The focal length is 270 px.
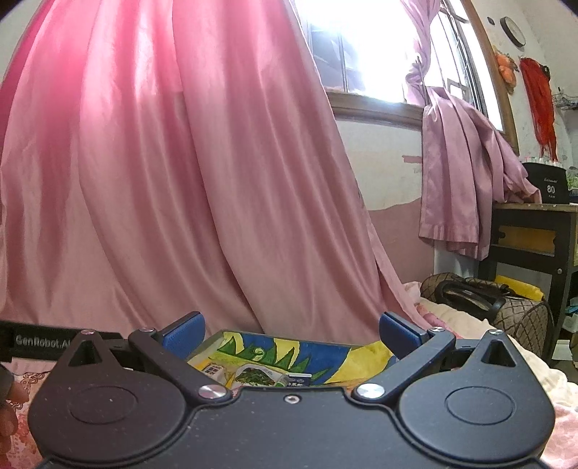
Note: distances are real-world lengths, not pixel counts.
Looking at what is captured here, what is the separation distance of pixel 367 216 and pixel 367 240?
0.06 metres

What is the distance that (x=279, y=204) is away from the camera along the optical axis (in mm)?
506

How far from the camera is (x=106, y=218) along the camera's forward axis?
441 millimetres

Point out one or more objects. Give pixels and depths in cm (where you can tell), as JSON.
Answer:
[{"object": "snack bag", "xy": [258, 375], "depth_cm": 39.2}, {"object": "brown quilted bag", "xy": [499, 299], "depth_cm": 43.0}, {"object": "dark wooden table", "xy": [531, 231]}, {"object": "box", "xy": [289, 348], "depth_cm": 49.4}]

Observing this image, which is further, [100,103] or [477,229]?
[477,229]

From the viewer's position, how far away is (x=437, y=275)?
66.2 cm

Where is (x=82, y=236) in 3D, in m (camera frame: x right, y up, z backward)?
(-0.502, 0.033, -0.504)

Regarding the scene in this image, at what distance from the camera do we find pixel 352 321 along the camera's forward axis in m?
0.50

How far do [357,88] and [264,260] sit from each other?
1.901 feet

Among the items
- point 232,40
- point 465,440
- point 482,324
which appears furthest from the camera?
point 232,40

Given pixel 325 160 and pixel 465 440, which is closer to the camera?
pixel 465 440

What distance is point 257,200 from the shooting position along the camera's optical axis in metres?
0.49

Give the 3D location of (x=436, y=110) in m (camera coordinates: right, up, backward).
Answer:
(0.425, 0.408, -0.634)

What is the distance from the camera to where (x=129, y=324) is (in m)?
0.52

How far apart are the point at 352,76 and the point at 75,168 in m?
0.80

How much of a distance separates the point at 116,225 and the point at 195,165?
8.41 inches

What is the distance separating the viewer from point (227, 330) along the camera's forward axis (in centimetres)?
54.9

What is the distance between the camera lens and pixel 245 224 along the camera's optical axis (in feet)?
1.60
